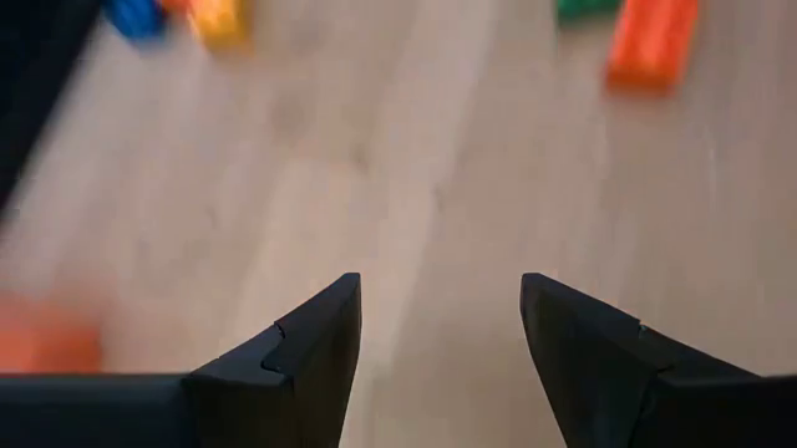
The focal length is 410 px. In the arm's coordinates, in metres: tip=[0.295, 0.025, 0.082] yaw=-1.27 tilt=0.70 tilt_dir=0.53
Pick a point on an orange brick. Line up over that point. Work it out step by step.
Orange brick: pixel (649, 57)
Spot straight below the gripper: (460, 327)
Offset right in the picture ≈ 0.096 m
Offset up in the picture ≈ 0.119 m
Picture right, in the arm's axes = (cos(yaw), sin(yaw)) = (cos(-1.27), sin(-1.27)) = (0.296, -0.955)
Picture up, in the arm's axes = (-sin(yaw), cos(yaw)) = (0.955, 0.296)
Move = offset right * picture right + offset up * picture up = 0.096 * (0.296, -0.955) + 0.119 * (0.955, 0.296) = (0.142, -0.056) m
Target = tip + move = (0.295, 0.025) + (0.142, -0.056) = (0.437, -0.031) m
Length of the move = sqrt(0.142^2 + (-0.056)^2) = 0.153 m
Lined up already (within 0.02 m)? 0.153 >= 0.02, so no
